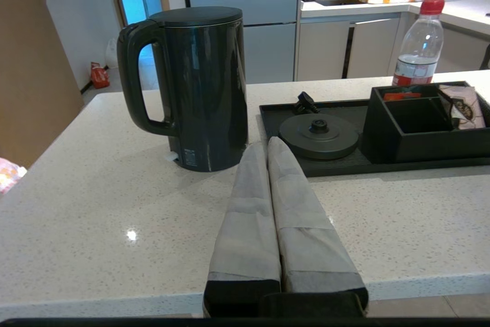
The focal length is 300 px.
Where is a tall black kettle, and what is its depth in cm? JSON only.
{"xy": [193, 35], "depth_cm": 36.4}
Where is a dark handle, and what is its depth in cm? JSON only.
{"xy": [140, 34], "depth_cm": 35.4}
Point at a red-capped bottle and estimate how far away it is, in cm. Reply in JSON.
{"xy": [422, 43], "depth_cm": 49.4}
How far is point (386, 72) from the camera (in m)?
2.03
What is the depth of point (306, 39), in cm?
186.2
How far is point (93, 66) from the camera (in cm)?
328.6
